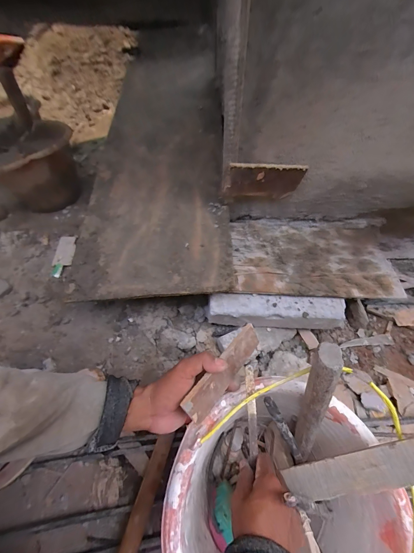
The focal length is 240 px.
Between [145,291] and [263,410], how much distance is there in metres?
0.32

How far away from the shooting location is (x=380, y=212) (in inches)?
26.52

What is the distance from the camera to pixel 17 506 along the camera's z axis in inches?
17.72

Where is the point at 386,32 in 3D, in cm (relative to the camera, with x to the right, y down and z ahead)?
(25.9, -35.2, 36.6)

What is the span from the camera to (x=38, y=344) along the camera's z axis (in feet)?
1.94

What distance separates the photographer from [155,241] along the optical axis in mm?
582

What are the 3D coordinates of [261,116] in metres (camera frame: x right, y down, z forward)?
(0.099, -0.292, 0.456)

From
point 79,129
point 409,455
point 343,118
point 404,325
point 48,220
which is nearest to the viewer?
point 409,455

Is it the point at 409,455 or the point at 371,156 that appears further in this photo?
the point at 371,156

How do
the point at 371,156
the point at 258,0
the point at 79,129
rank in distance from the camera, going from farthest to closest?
the point at 79,129 > the point at 371,156 > the point at 258,0

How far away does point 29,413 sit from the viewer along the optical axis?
26.3cm

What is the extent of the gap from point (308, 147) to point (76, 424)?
611mm

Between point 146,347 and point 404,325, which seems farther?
point 404,325

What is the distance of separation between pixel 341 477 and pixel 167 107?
1.05 meters

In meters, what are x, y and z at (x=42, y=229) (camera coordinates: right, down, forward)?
(-0.488, -0.139, 0.720)

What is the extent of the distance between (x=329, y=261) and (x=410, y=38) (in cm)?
39.0

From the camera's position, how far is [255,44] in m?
0.37

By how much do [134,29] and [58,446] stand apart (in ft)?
4.98

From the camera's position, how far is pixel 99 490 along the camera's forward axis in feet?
1.50

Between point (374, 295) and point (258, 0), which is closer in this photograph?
point (258, 0)

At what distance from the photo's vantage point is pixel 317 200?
62.7 centimetres

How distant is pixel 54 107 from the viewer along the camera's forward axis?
936mm

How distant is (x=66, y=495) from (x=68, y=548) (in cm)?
7.5
